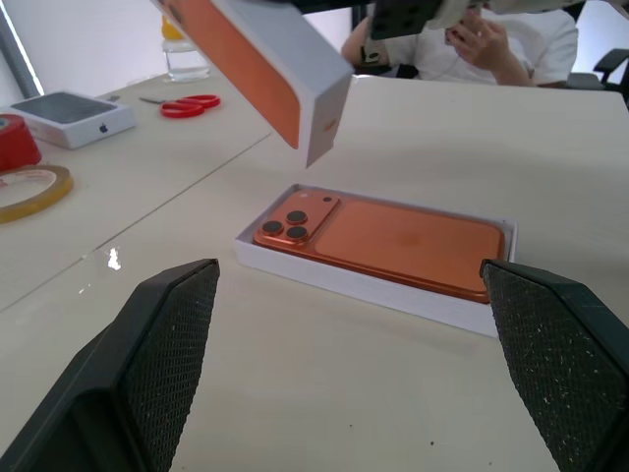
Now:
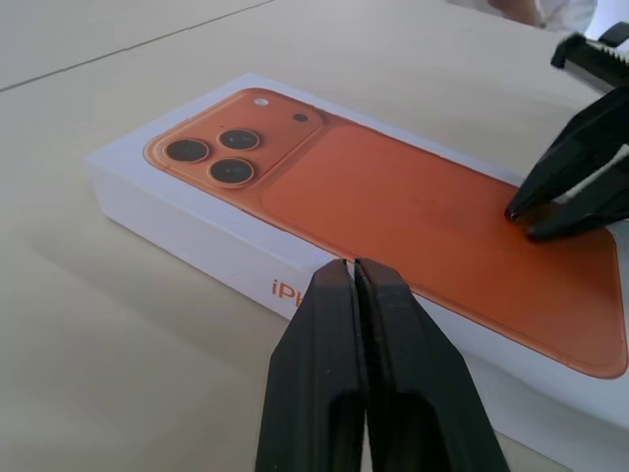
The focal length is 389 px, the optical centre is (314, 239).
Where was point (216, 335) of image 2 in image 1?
[310, 289]
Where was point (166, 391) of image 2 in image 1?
[292, 310]
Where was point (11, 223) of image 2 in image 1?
[204, 257]
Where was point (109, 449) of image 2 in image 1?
[275, 329]
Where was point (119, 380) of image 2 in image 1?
[271, 308]
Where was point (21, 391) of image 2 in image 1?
[234, 315]
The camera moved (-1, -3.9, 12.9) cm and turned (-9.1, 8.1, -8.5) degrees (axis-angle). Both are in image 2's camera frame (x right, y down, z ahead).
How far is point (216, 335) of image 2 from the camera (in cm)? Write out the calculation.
In image 1: (310, 289)
Lens distortion: small
Without the rotation = (310, 289) rotated by (9.1, -8.1, 8.5) degrees = (252, 222)
Parallax in y = 222 - 335 = -113 px
Pixels from centre = 222 - 239 = -17 px
Depth = (focal length · move down - pixels from centre · move ahead) / parallax = (389 · (-3.9) - (-17) · 12.9) / (-113) = (-1517.1 - (-219.3)) / (-113) = -1297.8 / (-113) = 11.5 cm
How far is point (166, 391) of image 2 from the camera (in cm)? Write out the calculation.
In image 1: (292, 310)
Lens distortion: small
Without the rotation = (292, 310) rotated by (9.1, -8.1, 8.5) degrees = (231, 240)
Parallax in y = 240 - 391 = -151 px
Pixels from centre = 240 - 239 = 1 px
Depth = (focal length · move down - pixels from centre · move ahead) / parallax = (389 · (-3.9) - 1 · 12.9) / (-151) = (-1517.1 - 12.9) / (-151) = -1530 / (-151) = 10.1 cm
